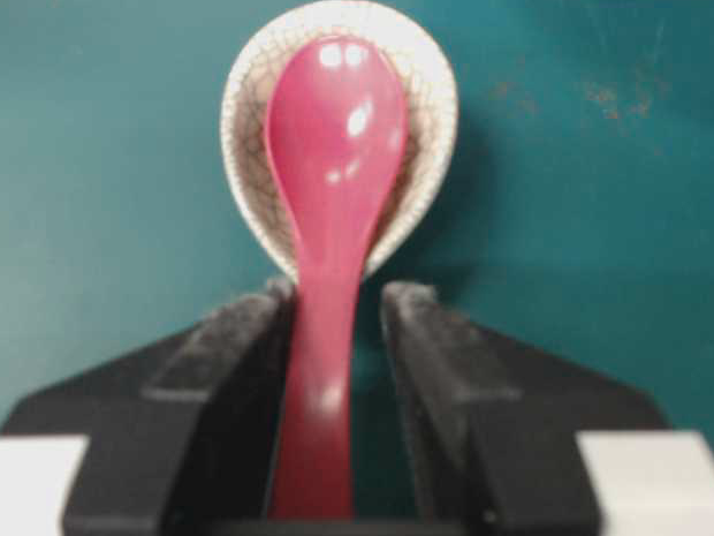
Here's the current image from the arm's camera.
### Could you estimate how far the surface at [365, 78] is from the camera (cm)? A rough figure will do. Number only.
20

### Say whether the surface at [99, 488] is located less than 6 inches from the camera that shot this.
Yes

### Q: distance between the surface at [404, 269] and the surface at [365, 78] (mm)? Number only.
52

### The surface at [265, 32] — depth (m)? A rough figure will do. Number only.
0.20

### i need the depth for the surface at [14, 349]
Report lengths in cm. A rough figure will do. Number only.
19

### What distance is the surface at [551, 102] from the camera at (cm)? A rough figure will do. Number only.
23

